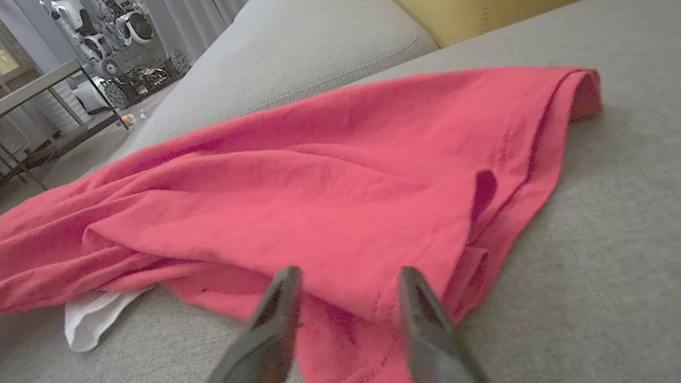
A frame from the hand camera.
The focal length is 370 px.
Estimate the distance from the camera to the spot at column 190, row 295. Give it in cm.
18.1
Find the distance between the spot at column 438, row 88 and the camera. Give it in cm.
22.5
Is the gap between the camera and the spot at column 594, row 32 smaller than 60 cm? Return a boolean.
true
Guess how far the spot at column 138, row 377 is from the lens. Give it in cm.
16.1
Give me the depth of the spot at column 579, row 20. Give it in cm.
31.8
